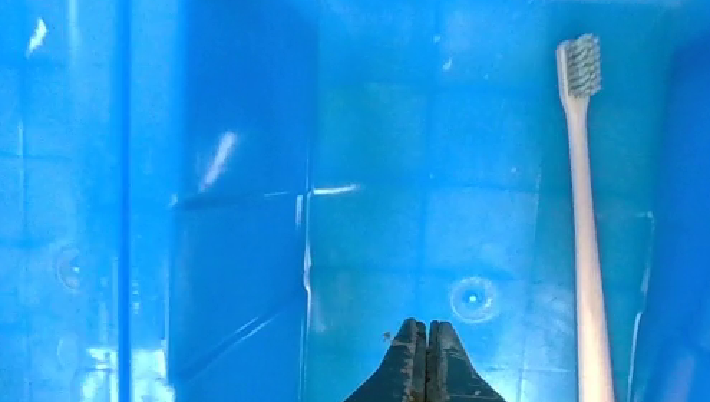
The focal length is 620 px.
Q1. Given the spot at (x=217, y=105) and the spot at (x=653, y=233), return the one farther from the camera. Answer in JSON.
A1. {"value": "spot at (x=653, y=233)"}

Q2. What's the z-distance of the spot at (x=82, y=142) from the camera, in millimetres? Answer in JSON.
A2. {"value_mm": 129}

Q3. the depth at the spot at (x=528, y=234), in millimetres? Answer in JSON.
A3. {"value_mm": 223}

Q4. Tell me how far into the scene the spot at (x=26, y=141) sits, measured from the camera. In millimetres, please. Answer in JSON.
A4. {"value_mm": 252}

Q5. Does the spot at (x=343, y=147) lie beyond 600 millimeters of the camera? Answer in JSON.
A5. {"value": false}

